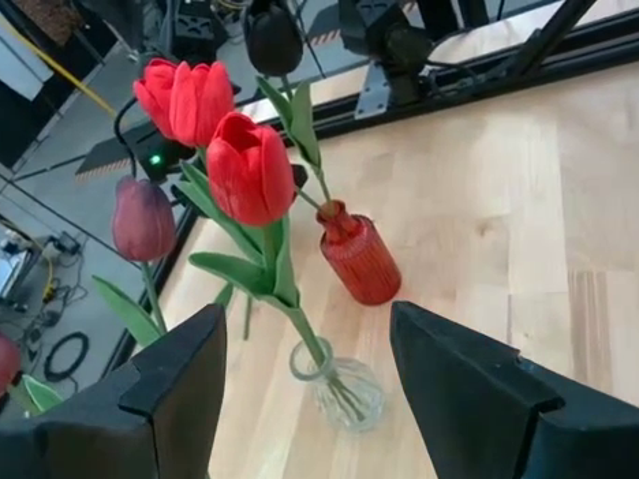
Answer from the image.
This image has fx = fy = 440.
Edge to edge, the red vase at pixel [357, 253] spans 5.5 cm.
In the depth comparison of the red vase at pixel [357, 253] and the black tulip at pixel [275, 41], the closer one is the black tulip.
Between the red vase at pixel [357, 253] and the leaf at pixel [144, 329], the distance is 23.9 cm.
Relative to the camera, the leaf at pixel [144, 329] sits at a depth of 25.0 cm.
